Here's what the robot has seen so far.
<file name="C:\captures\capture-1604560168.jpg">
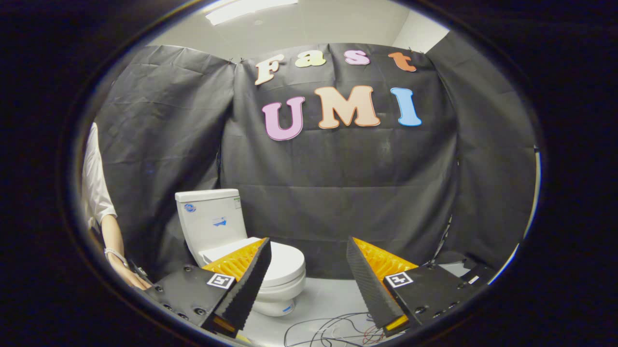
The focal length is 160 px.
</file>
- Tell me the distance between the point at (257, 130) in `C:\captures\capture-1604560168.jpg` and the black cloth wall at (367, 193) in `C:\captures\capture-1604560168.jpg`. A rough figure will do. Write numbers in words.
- Eight hundred forty-eight millimetres
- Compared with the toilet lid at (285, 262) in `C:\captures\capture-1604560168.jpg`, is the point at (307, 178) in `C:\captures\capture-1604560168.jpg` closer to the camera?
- Nope
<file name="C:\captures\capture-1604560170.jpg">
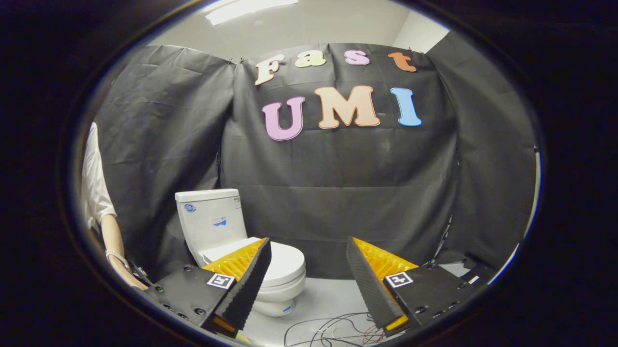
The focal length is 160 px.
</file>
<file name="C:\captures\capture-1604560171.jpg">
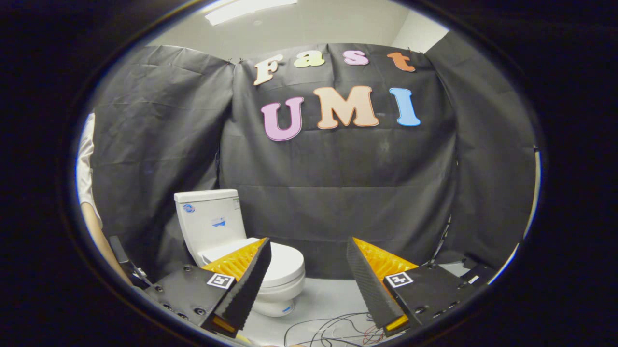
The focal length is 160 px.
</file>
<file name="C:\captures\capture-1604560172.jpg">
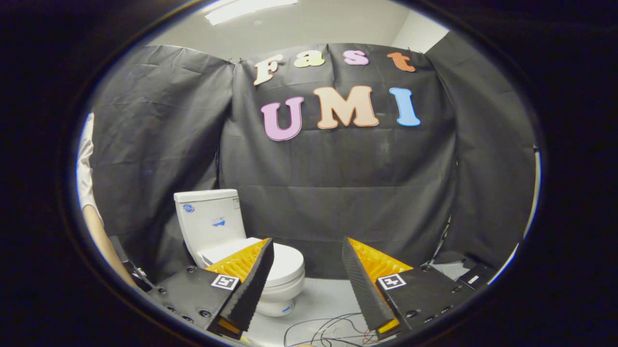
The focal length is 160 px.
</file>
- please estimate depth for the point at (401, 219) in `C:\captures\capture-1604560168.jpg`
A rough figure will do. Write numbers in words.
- Eight hundred eight millimetres
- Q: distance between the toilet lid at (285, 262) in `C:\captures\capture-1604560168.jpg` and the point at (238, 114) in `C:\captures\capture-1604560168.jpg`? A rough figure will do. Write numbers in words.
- One thousand one hundred forty-three millimetres
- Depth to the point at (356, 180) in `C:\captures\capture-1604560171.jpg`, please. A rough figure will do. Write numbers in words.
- Eight hundred seventy-one millimetres
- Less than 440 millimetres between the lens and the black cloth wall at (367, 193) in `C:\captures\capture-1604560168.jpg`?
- Nope
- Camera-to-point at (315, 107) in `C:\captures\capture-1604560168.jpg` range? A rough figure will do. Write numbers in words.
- Eight hundred sixty-two millimetres
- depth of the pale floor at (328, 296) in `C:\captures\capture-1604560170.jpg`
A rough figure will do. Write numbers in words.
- Seven hundred nine millimetres
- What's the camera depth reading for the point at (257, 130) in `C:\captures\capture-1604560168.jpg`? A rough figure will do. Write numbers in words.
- Nine hundred ninety-six millimetres
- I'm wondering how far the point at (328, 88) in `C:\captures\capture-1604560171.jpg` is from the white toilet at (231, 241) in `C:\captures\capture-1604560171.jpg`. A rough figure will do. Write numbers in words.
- One thousand one hundred seventy millimetres
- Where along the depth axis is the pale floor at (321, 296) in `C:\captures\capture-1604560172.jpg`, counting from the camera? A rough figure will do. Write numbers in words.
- Seven hundred thirteen millimetres
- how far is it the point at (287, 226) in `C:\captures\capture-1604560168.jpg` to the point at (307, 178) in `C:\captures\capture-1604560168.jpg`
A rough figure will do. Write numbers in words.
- Three hundred seventy-nine millimetres
